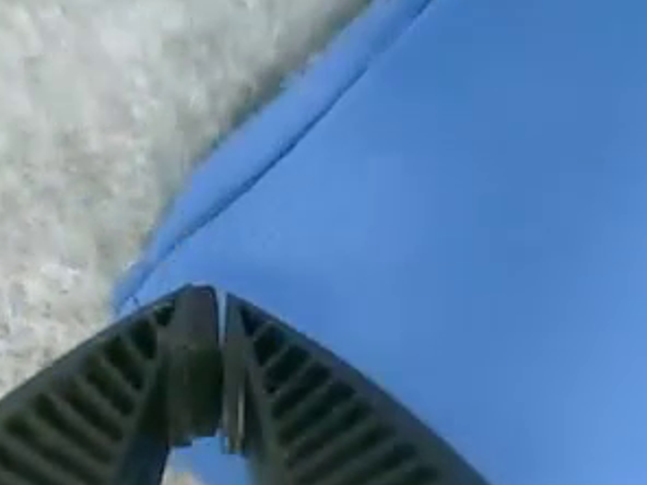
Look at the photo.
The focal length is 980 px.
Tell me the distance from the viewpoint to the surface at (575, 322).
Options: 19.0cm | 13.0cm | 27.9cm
19.0cm

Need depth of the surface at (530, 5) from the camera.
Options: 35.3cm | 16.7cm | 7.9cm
16.7cm

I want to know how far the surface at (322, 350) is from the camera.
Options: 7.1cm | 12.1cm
12.1cm

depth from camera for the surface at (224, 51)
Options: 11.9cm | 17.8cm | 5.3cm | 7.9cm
17.8cm

